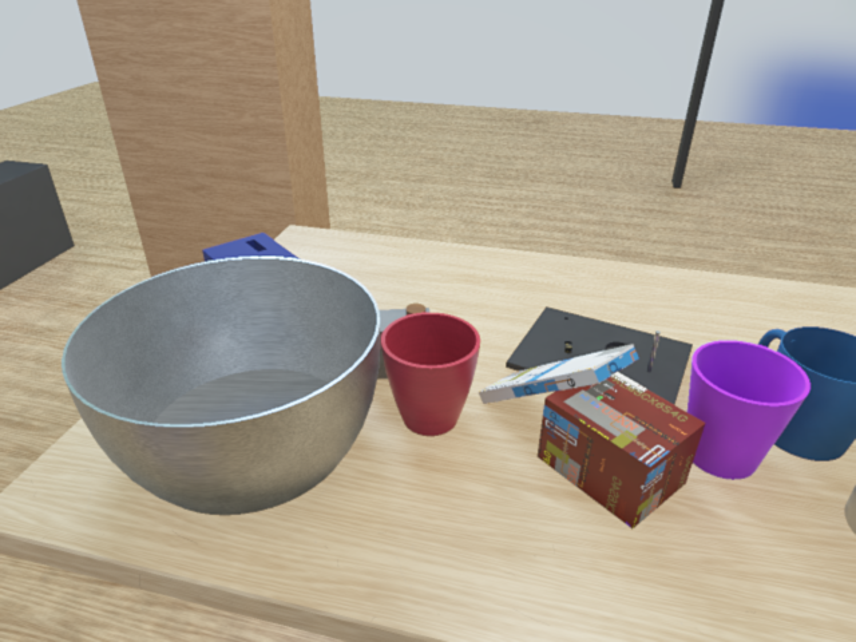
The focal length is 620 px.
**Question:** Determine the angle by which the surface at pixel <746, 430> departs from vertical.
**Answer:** Approximately 8°.

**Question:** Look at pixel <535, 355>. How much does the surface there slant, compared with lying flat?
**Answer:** Approximately 0°.

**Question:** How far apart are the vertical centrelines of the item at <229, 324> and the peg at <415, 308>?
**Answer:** Approximately 189 mm.

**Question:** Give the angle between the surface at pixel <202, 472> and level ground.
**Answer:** Approximately 83°.

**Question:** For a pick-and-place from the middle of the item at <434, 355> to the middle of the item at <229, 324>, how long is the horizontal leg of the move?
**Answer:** Approximately 170 mm.

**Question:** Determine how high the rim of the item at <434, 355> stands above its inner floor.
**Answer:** Approximately 90 mm.

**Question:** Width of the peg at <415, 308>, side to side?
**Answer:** Approximately 21 mm.

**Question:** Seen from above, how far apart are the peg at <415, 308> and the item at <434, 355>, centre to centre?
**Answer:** Approximately 86 mm.

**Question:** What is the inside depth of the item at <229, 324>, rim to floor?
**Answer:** Approximately 118 mm.

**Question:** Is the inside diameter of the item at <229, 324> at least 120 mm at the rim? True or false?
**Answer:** True.

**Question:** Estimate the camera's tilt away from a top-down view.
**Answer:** Approximately 57°.

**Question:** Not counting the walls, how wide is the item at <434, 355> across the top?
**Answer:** Approximately 82 mm.

